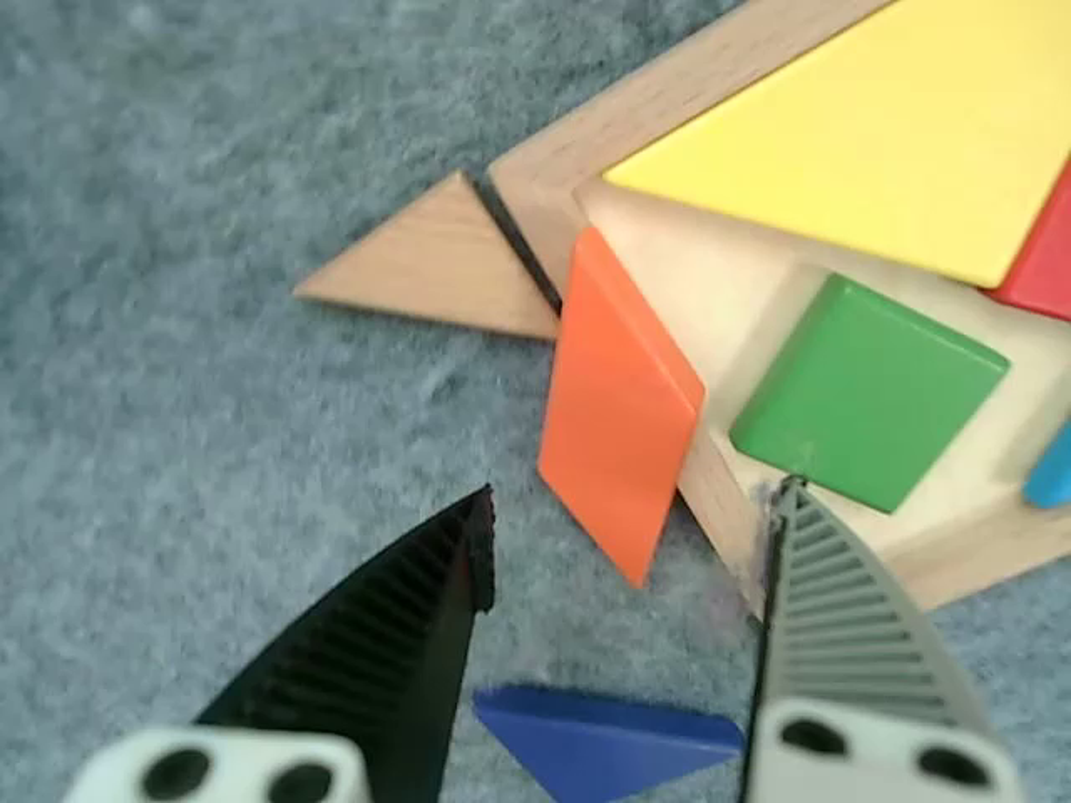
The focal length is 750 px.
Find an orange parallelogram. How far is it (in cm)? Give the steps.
Pixel: (620, 402)
Edges: (549, 396), (696, 421)
Apparent span = √((696 − 549)² + (421 − 396)²) = 149 px
Physical span ≈ 2.6 cm
Depth = focal length × physical span / apparent span = 750 × 2.6 / 149 = 13.1 cm
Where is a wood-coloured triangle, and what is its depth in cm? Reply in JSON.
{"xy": [437, 258], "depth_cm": 12.5}
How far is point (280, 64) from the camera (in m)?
0.121
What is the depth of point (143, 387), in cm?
14.6
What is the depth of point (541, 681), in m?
0.177
